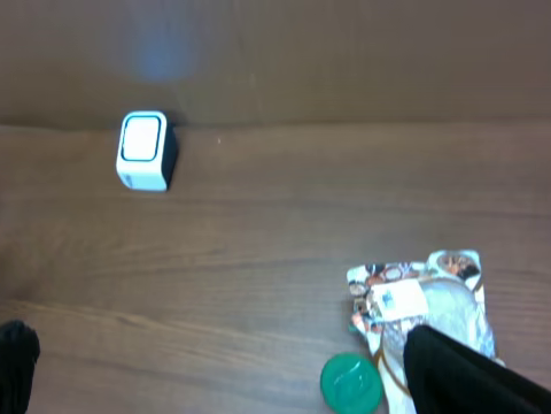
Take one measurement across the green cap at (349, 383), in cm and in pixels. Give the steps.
Physical size: about 6.4 cm
Edges: (320, 383), (381, 383)
Size in the image = 381 - 320 = 61 px
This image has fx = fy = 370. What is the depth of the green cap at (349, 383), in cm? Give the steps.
Depth = focal length * physical size / size in the image = 370 * 6.4 / 61 = 38.8 cm
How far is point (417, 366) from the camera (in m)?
0.09
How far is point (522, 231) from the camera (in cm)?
51.4
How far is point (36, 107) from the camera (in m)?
0.81
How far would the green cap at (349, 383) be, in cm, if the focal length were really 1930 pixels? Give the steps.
Depth = focal length * physical size / size in the image = 1930 * 6.4 / 61 = 202.5 cm
